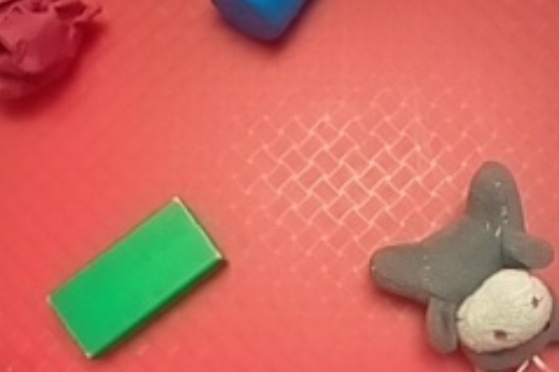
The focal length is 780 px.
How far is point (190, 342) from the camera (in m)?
0.302
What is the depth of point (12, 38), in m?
0.275
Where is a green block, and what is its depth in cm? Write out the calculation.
Location: (127, 286)
Opposite edges: (68, 331), (199, 229)
Span in pixels = √((199 - 68)² + (331 - 229)²) = 166 px
Real span ≈ 6.2 cm
Depth = focal length × real span / span in pixels = 780 × 6.2 / 166 = 29.1 cm
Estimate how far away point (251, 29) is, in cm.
30.5
